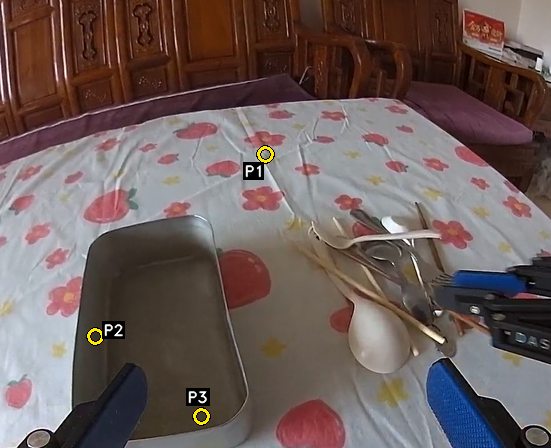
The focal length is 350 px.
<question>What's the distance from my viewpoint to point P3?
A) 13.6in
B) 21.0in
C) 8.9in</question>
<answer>C) 8.9in</answer>
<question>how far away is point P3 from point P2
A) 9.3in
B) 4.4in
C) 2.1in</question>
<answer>B) 4.4in</answer>
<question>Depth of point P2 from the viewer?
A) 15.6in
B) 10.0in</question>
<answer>B) 10.0in</answer>
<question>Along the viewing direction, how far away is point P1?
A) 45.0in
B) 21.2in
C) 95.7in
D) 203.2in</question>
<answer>B) 21.2in</answer>
